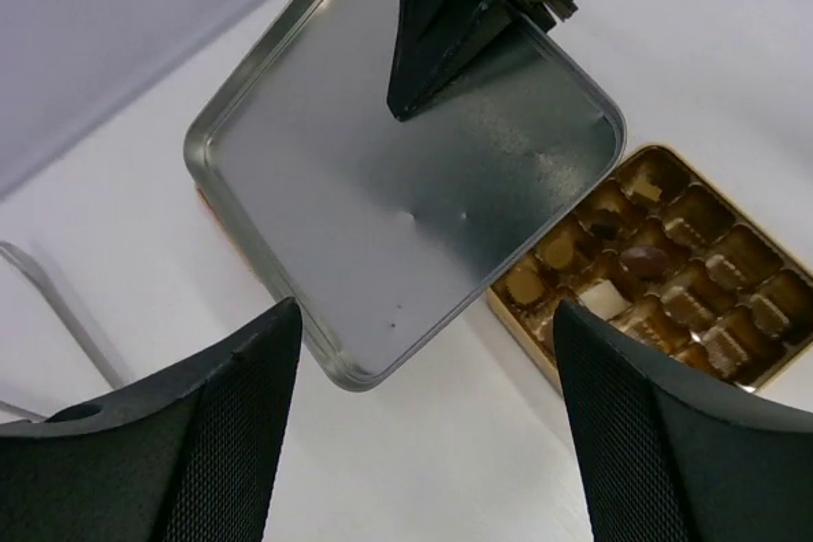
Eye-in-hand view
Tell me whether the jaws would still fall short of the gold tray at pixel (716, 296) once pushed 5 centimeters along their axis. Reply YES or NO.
YES
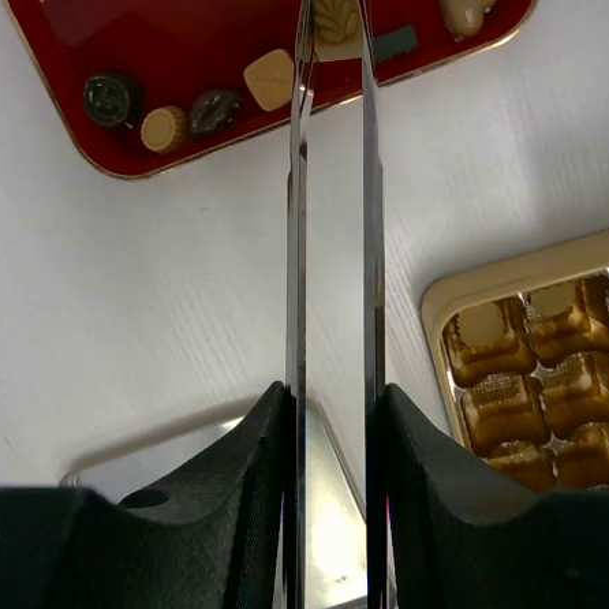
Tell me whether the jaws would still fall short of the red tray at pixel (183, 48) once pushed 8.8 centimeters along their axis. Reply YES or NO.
YES
